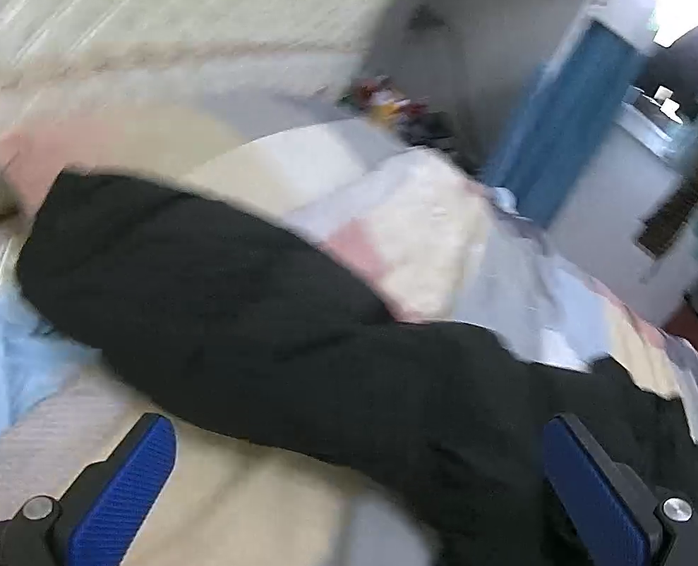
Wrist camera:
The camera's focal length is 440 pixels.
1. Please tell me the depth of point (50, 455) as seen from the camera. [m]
0.207m.
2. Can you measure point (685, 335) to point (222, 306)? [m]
2.392m.
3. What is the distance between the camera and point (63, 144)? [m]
0.331m.
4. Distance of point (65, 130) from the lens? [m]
0.341m.
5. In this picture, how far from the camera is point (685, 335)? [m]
1.762m.
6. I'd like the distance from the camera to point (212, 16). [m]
0.458m.
